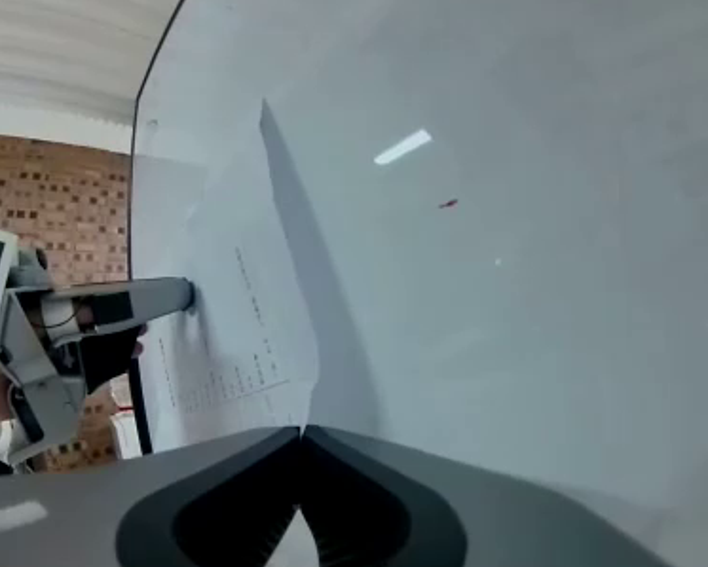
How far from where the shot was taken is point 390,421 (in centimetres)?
10.0

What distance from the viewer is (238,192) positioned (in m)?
0.163

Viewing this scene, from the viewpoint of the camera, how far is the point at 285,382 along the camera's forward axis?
0.135 m

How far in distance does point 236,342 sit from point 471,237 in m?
0.143

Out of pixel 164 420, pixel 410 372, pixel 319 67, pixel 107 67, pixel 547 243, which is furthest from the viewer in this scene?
pixel 107 67

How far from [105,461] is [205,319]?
1.799 metres

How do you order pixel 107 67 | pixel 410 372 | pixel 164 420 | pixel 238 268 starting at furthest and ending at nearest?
pixel 107 67 > pixel 164 420 > pixel 238 268 > pixel 410 372

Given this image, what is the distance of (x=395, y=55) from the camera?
0.309 ft

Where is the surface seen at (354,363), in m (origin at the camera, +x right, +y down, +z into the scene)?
(0.000, 0.031, 0.110)

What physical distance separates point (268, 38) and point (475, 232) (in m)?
0.176

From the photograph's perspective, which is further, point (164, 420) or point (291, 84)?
point (164, 420)

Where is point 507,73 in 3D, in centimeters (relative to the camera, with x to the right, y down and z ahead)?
(4.8, -6.2, 7.2)

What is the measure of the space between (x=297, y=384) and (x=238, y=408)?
2.64 inches

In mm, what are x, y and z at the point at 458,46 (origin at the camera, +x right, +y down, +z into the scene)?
(38, -78, 80)

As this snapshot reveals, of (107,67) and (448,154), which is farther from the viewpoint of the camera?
(107,67)

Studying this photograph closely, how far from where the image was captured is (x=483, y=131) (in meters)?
0.079

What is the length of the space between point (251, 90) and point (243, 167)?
5.4 cm

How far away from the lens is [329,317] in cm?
11.8

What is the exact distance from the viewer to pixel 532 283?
7.3 cm

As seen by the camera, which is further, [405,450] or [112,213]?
[112,213]

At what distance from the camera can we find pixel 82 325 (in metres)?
0.129

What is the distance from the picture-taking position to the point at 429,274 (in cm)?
9.2

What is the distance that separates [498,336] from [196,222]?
8.63 inches
